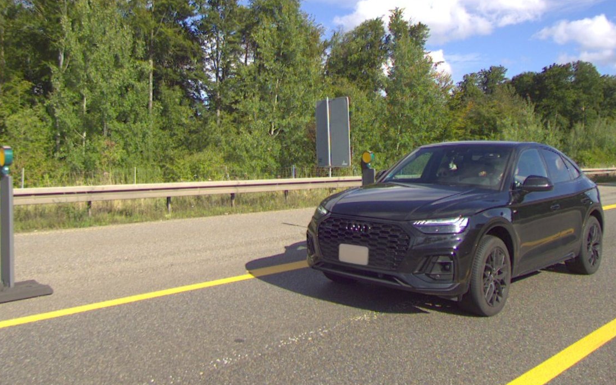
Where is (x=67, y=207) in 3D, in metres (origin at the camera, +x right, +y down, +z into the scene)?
(-4.72, 0.31, 10.32)

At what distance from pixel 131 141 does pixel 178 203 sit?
12204mm

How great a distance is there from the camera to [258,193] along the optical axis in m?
15.7

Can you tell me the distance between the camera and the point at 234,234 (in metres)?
9.72

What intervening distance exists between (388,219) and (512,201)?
1329mm

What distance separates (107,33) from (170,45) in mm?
38762

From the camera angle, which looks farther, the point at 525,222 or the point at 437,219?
the point at 525,222

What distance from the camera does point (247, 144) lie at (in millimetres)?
30496

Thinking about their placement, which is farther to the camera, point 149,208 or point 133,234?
point 149,208

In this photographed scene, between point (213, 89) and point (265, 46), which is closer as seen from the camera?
point (265, 46)

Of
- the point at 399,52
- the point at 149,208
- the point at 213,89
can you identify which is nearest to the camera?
the point at 149,208

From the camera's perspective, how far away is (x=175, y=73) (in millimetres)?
72177

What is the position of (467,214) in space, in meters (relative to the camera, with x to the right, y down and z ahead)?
(1.40, 0.18, 5.23)

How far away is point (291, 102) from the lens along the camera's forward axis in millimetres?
32436

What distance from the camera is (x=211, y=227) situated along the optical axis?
410 inches

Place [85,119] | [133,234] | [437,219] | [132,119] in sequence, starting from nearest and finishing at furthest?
[437,219] < [133,234] < [85,119] < [132,119]

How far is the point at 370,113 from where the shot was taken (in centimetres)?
3803

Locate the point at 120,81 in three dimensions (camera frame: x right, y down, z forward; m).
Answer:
(-8.63, -4.89, 24.22)

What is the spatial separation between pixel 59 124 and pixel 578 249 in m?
22.7

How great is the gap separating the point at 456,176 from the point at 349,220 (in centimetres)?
233

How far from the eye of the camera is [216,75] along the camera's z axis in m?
67.1

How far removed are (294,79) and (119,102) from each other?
1127cm

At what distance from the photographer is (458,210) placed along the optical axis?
512 centimetres
